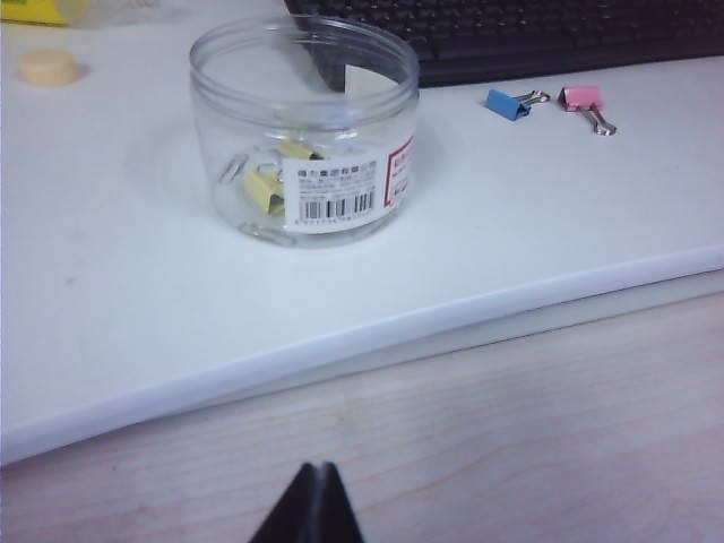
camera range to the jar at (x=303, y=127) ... 194 millimetres.
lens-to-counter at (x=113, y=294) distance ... 207 millimetres.
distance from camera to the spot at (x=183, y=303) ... 205 millimetres.
